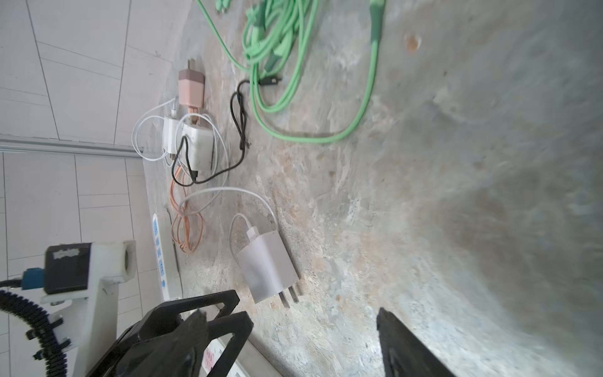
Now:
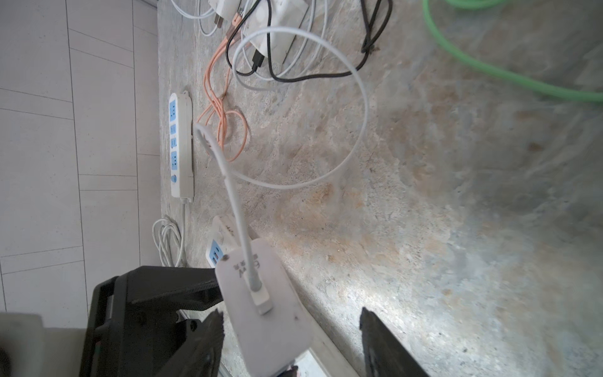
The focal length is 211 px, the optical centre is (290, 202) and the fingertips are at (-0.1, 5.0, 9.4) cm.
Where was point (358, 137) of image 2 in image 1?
[258, 202]
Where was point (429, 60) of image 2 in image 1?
[273, 142]
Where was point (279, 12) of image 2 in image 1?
[194, 142]
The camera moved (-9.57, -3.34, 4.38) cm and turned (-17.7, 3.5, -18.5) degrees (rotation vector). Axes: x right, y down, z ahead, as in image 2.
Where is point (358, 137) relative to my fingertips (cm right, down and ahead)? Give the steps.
Same point in image 1: (258, 202)
Lens distortion: small
With the camera's turn undone = (258, 202) rotated by (17.7, -3.5, 18.5) degrees = (255, 122)
Shift in x = 255 - 358 = -103 px
Pixels from centre = 255 - 290 = -35 px
Depth = (focal length · move right - pixels from centre · move ahead) / shift = (211 · (-9.57) - (-35) · 4.38) / (-103) = (-2019.27 - (-153.3)) / (-103) = -1865.97 / (-103) = 18.1 cm
Right of the camera ≈ 5.8 cm
Down from the camera ≈ -5.2 cm
Offset = (right, down, depth) - fingertips = (5.8, -5.2, 18.1) - (-0.1, 5.0, 9.4) = (5.9, -10.2, 8.7) cm
Between the fingers? no
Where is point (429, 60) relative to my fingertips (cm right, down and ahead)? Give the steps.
Same point in image 1: (273, 142)
Lens distortion: small
With the camera's turn undone = (273, 142) rotated by (17.7, -3.5, 18.5) degrees = (291, 58)
Shift in x = 291 - 429 = -138 px
Pixels from centre = 291 - 290 = 1 px
Depth = (focal length · move right - pixels from centre · move ahead) / shift = (211 · (-9.57) - 1 · 4.38) / (-138) = (-2019.27 - 4.38) / (-138) = -2023.65 / (-138) = 14.7 cm
Right of the camera ≈ 9.7 cm
Down from the camera ≈ -9.3 cm
Offset = (right, down, depth) - fingertips = (9.7, -9.3, 14.7) - (-0.1, 5.0, 9.4) = (9.8, -14.3, 5.3) cm
Between the fingers? no
